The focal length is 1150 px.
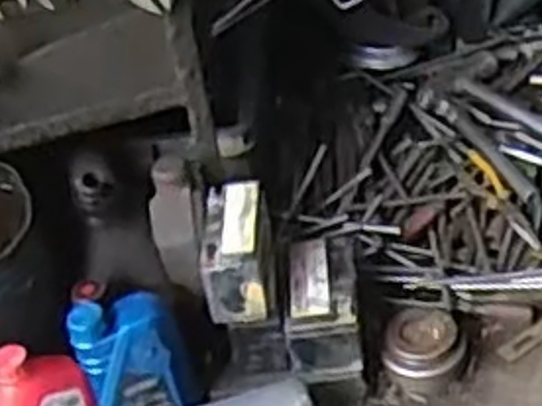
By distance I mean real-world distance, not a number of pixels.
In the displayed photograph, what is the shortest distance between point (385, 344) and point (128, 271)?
1.063 feet

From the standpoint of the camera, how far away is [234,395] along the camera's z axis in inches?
53.83

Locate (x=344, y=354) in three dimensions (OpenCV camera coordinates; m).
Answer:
(0.089, 0.182, 1.393)

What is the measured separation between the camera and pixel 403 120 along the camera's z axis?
169.2 cm

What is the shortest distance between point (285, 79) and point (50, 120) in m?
0.50

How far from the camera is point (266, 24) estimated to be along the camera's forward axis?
1.65 meters

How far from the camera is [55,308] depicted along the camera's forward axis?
4.385 ft

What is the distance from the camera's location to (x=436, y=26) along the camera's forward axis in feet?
6.01

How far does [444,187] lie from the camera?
1.60m

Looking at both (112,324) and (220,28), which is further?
(220,28)

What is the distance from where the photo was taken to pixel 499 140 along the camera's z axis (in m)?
1.66

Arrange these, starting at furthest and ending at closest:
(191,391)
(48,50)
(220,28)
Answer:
(220,28)
(191,391)
(48,50)

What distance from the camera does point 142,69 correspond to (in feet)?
4.17

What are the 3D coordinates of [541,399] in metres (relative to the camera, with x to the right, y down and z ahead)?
(0.324, 0.236, 1.370)

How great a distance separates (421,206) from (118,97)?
1.595 ft

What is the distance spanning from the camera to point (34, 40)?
122.4 cm

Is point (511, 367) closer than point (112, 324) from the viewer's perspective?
No

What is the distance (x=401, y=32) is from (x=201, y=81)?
0.58 meters

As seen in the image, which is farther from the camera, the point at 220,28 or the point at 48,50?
the point at 220,28

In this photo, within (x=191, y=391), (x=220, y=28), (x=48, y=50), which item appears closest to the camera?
(x=48, y=50)

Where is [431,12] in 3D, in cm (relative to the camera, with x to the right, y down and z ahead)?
(25.9, -30.8, 184.3)

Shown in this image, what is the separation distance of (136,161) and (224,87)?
0.27 metres

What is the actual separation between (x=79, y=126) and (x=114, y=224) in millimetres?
136
